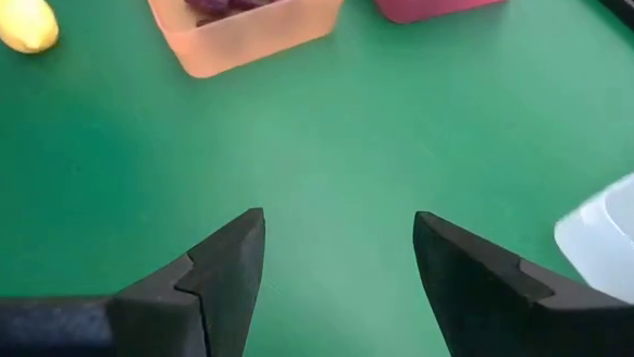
**Would the right arm have the shorter reach to the dark purple eggplant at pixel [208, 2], if arms stood at the photo's left and right edges?**
no

**Does moving the lemon to the image centre require decreasing its x-coordinate?**
no

**If I crop a thin strip at a time from the left side, which of the lemon or the dark purple eggplant stays in the picture longer?**
the dark purple eggplant

